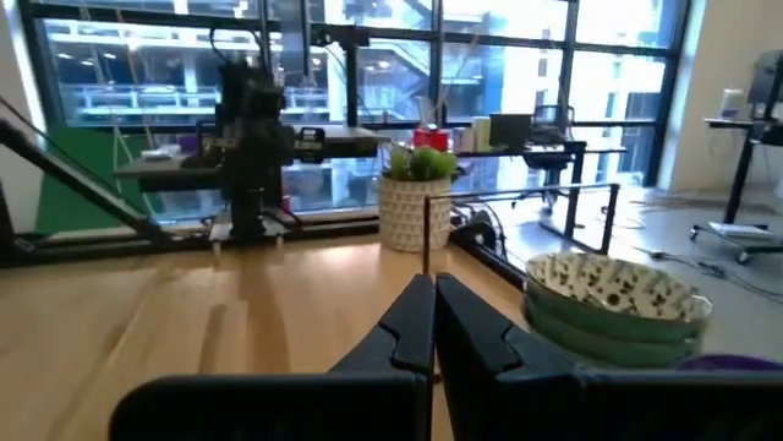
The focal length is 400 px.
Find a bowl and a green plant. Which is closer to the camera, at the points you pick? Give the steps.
Bowl: at (616, 298), depth ≈ 33.1 cm
Green plant: at (422, 164), depth ≈ 68.7 cm
Comparison: 33.1 < 68.7
Closer: bowl
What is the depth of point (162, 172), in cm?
111.6
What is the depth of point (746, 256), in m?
2.868
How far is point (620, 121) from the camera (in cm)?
432.1
